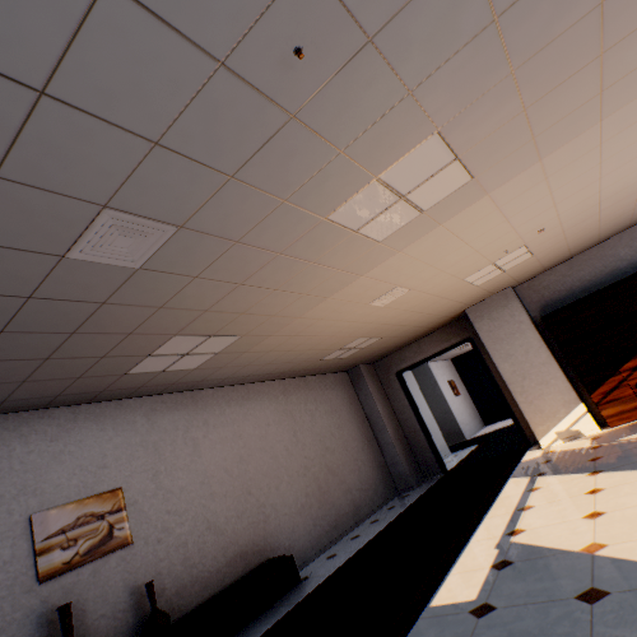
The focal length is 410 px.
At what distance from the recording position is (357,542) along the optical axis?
21.9ft

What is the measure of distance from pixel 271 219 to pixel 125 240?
99 cm

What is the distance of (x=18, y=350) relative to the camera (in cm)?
317

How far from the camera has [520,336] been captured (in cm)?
829

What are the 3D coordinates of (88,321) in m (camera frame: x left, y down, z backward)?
(1.84, 0.02, -3.18)

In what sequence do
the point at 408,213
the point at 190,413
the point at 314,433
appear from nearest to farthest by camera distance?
the point at 408,213
the point at 190,413
the point at 314,433

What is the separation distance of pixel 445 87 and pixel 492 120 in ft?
2.24

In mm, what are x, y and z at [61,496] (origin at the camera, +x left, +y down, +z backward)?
(2762, 1901, -4331)

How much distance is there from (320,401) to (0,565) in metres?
5.97

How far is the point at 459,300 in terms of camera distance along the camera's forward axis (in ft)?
25.5

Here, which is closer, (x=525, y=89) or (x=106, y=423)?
(x=525, y=89)

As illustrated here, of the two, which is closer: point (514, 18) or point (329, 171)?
point (514, 18)

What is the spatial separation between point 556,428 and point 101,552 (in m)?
7.64

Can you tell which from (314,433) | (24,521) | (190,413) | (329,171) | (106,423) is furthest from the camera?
(314,433)

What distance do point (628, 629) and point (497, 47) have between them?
10.6 ft

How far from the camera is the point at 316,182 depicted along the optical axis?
8.83 ft

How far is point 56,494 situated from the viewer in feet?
14.1

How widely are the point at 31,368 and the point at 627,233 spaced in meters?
9.46

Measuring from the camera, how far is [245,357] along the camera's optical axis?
5.79 m

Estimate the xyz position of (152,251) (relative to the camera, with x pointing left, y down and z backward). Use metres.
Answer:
(1.12, -0.45, -2.66)

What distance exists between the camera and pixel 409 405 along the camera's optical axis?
10.2 metres

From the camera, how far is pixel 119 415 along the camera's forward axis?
5.23m

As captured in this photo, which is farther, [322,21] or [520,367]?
[520,367]
